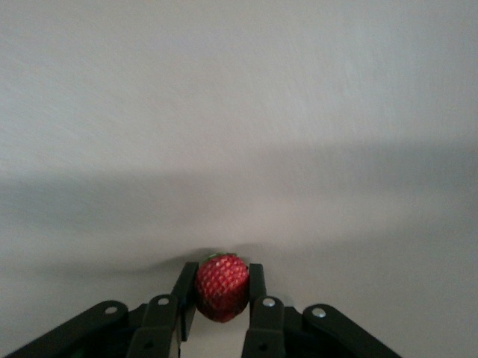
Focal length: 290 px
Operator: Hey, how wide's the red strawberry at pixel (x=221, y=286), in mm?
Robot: 26
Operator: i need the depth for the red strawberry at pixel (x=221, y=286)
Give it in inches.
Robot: 5.2
